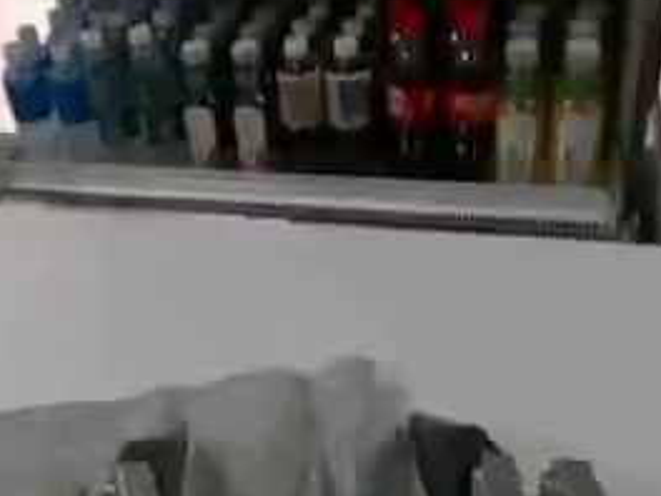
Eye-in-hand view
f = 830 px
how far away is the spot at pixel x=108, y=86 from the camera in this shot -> Maybe 1066 mm.
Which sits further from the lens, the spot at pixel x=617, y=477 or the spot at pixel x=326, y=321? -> The farther one is the spot at pixel x=326, y=321.
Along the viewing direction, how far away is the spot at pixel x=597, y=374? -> Around 211 mm.
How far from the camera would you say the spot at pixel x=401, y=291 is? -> Approximately 243 mm.
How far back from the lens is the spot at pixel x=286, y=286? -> The spot at pixel x=286, y=286 sits about 250 mm away.
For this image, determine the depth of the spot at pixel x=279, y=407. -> Somewhere near 210 mm.
